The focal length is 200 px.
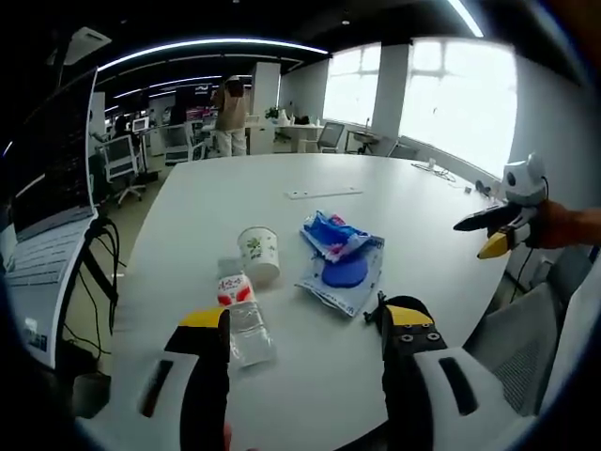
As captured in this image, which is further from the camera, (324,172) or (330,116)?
(330,116)

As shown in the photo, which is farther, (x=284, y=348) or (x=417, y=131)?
(x=417, y=131)

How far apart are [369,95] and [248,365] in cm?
398.1

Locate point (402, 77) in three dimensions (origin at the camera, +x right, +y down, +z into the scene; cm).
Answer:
(147.3, -224.4, 216.1)

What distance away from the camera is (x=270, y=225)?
1.519 feet

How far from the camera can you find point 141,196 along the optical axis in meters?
2.075

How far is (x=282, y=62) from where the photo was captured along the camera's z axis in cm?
455.0

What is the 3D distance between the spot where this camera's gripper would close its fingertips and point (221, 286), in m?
0.158

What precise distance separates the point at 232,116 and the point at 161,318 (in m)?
2.443

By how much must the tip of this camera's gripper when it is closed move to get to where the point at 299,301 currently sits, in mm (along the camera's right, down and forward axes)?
(-9, 70, 168)

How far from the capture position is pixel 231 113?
2.014 metres

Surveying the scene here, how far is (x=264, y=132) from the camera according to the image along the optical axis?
298.6cm

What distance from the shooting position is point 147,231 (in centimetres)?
38.0

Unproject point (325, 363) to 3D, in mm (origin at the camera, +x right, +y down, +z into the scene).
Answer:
(24, 177, 206)

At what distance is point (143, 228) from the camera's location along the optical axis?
38.5 cm

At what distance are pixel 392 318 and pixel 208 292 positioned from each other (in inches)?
11.30

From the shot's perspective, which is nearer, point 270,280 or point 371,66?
point 270,280

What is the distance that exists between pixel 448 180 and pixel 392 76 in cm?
232.4

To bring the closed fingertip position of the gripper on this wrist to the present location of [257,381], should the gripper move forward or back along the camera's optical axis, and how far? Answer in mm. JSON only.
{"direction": "forward", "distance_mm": 50}

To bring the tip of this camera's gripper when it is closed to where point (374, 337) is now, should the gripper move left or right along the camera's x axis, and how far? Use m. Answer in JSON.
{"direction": "right", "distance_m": 0.100}

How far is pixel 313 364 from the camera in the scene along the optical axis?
20.4 cm

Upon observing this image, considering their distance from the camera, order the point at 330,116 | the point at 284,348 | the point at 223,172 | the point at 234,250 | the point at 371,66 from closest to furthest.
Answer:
1. the point at 284,348
2. the point at 234,250
3. the point at 223,172
4. the point at 371,66
5. the point at 330,116

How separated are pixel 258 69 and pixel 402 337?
644.3 cm

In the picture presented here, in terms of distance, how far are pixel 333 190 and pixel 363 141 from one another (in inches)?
104.66

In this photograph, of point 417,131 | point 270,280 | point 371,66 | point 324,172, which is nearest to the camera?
point 270,280

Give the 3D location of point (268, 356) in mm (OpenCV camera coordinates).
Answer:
(-48, 167, 205)

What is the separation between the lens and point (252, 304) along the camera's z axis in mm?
218
